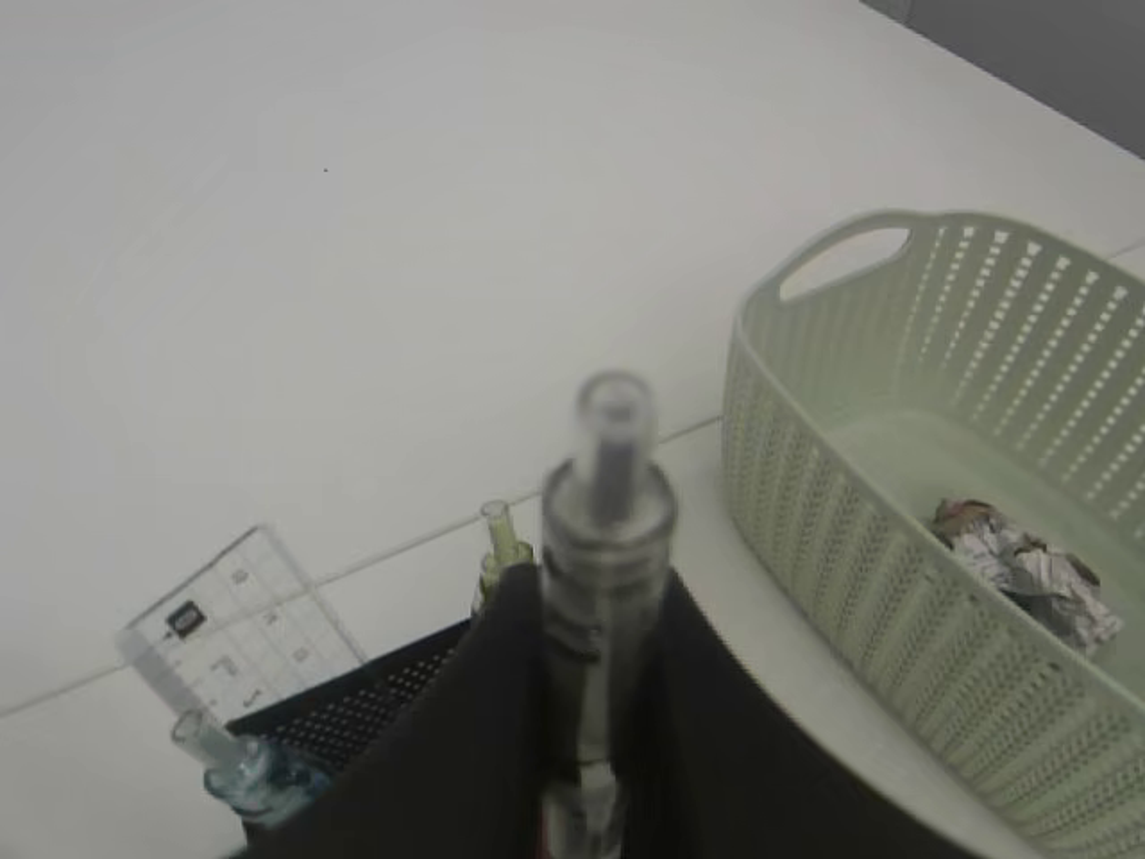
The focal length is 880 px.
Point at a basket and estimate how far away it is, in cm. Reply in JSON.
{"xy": [859, 519], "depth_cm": 24.8}
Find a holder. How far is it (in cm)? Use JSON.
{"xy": [358, 707], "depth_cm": 17.5}
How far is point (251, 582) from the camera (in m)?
0.16
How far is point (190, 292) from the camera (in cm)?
41.7
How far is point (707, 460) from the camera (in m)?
0.37
